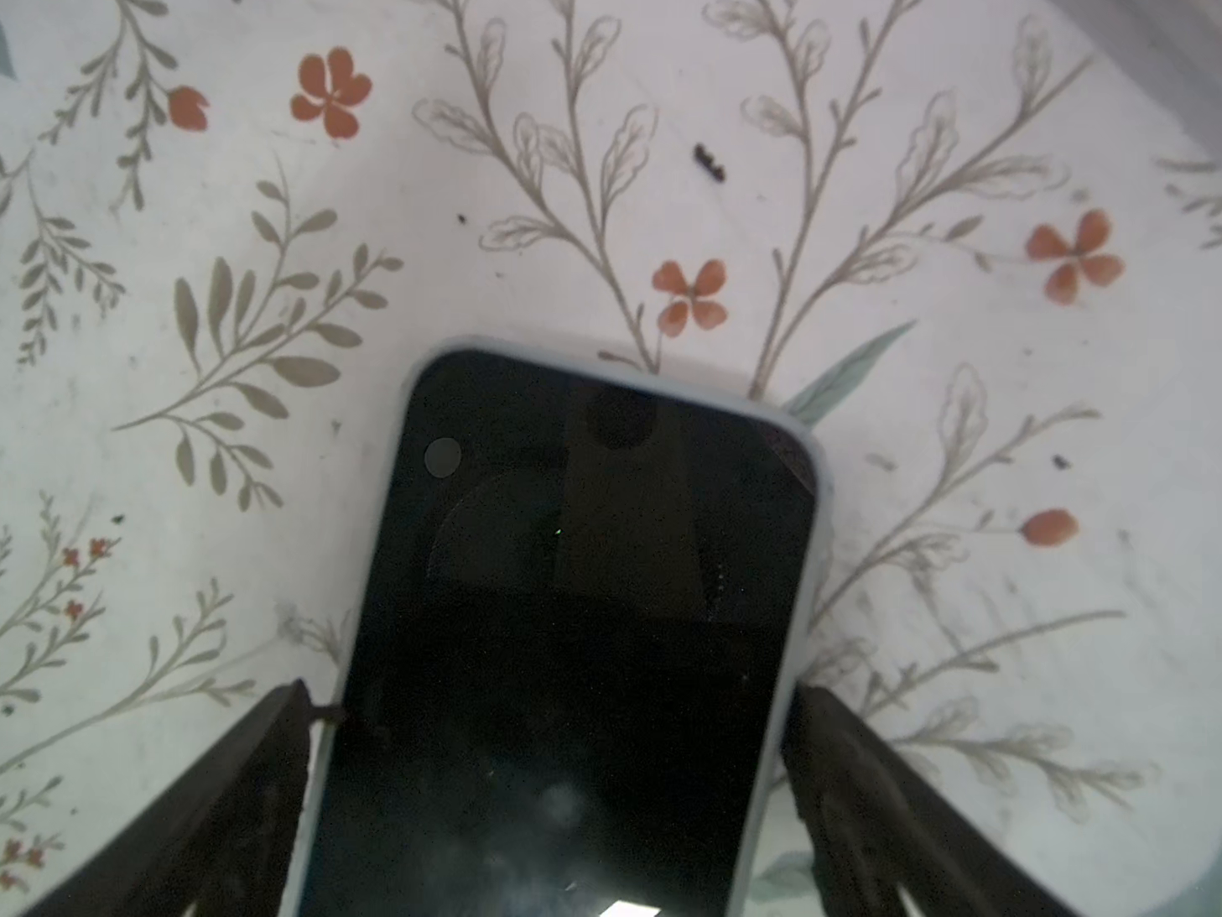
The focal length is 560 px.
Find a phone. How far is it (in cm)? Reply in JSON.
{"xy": [543, 772], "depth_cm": 10.0}
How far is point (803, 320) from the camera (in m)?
0.100
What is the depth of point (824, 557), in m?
0.099
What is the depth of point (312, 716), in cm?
10.6
